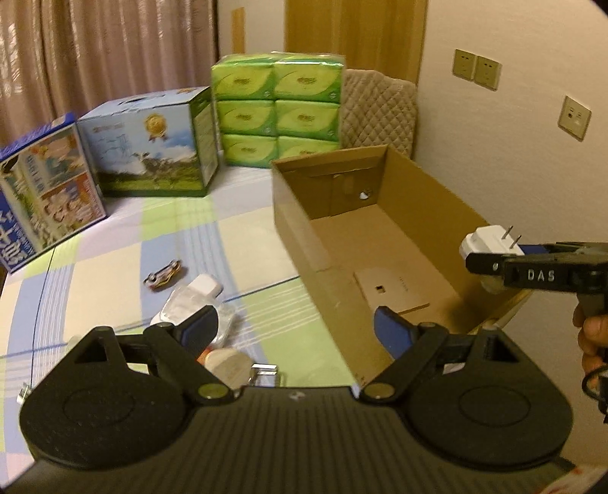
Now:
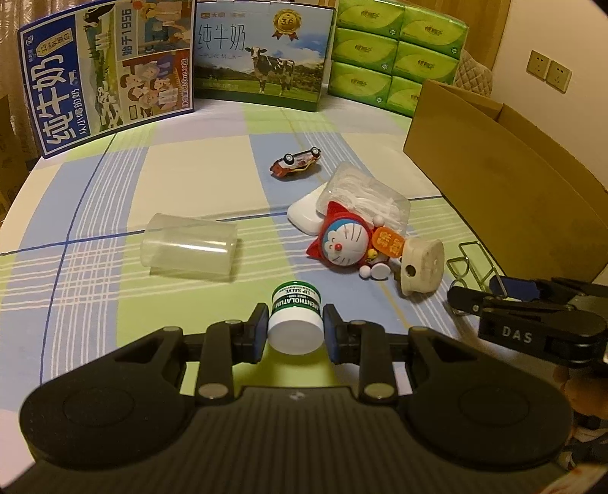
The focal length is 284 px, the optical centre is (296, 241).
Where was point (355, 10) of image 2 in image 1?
[227, 80]
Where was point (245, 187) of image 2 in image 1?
[129, 301]
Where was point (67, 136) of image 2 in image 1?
[20, 257]
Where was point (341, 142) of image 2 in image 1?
[214, 234]
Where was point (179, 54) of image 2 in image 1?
[80, 178]
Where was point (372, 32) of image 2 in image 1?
[248, 98]
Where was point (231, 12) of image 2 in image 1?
[114, 124]
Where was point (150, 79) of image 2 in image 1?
[65, 203]
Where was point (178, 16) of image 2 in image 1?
[67, 149]
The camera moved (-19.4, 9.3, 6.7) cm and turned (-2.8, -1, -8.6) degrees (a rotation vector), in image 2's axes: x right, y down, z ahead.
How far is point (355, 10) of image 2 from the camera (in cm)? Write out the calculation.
In image 1: (227, 80)
Lens distortion: too large to triangulate
Estimated depth ~ 41.4 cm
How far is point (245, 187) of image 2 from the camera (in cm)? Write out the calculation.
In image 1: (129, 301)
Lens distortion: too large to triangulate
Estimated depth ~ 30.2 cm
